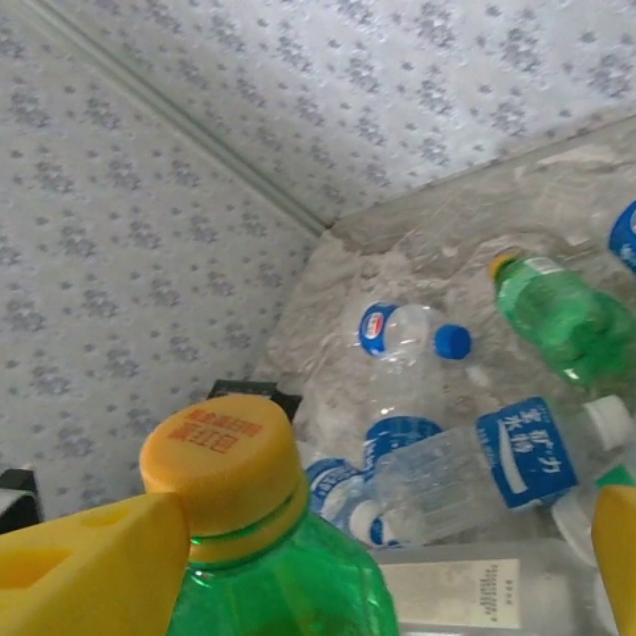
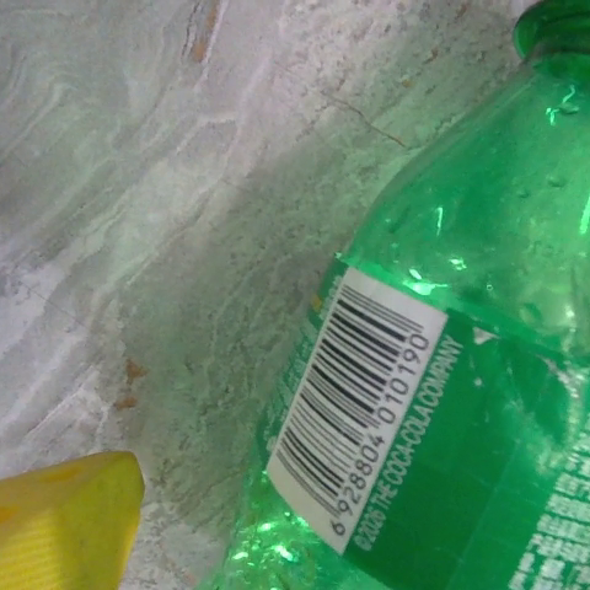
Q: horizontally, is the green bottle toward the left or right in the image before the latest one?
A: right
